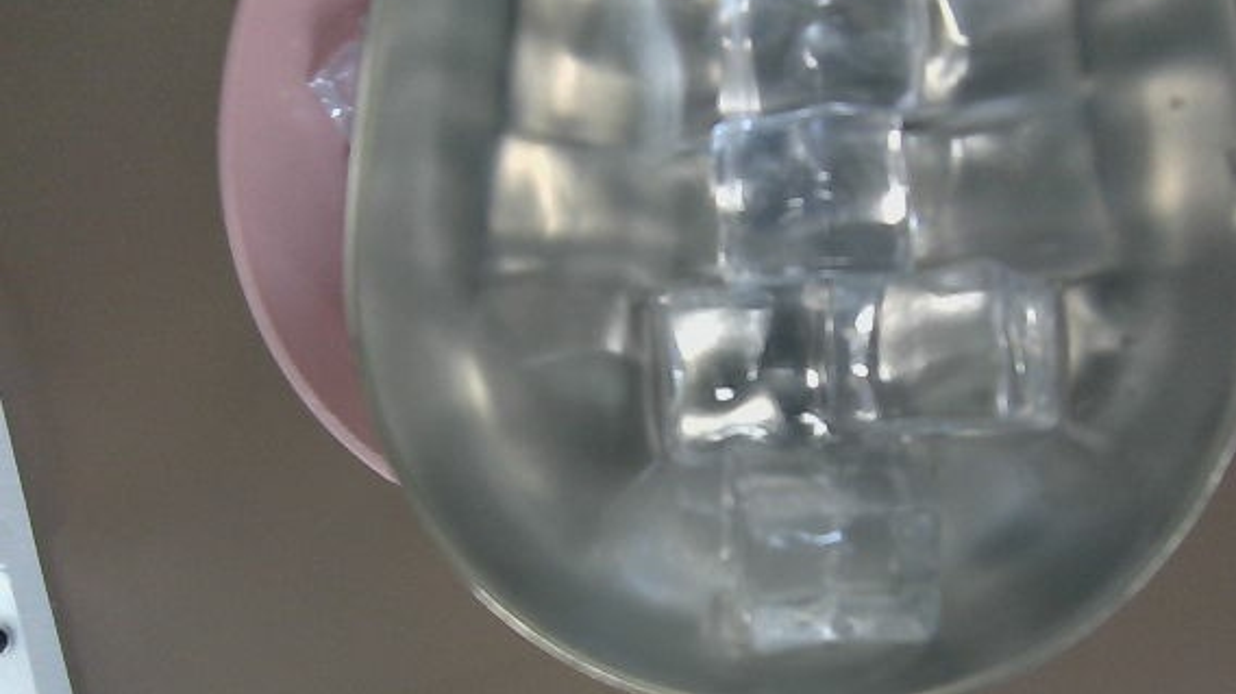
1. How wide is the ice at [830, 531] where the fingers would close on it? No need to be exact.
2 centimetres
